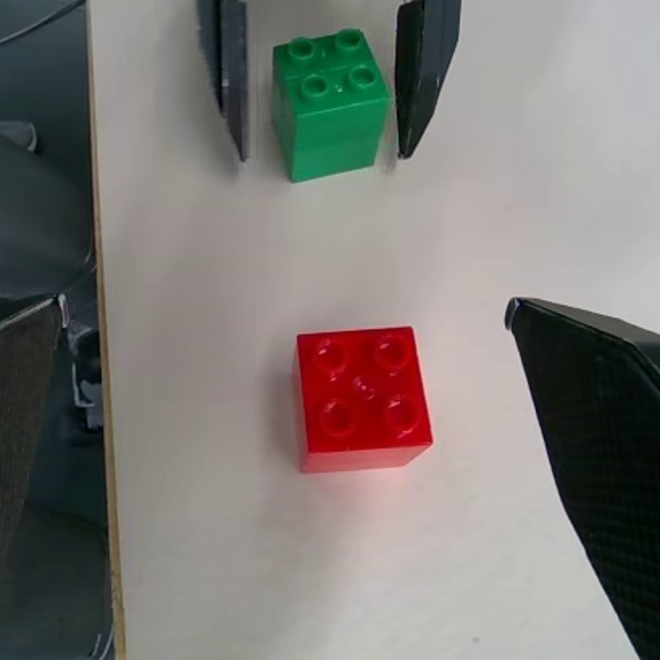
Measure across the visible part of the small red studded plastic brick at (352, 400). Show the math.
Real size ≈ 3.1 cm
Edge pixels: (299, 404), (425, 395)
Size in the image = √((425 − 299)² + (404 − 395)²) = 126 px
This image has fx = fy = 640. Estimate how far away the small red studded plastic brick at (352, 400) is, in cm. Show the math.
Distance = focal length × real size ÷ size in the image = 640 × 3.1 ÷ 126 = 15.7 cm
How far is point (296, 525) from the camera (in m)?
0.178
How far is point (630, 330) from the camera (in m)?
0.078
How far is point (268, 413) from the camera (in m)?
0.191
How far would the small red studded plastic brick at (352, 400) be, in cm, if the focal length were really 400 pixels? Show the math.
Distance = focal length × real size ÷ size in the image = 400 × 3.1 ÷ 126 = 9.8 cm
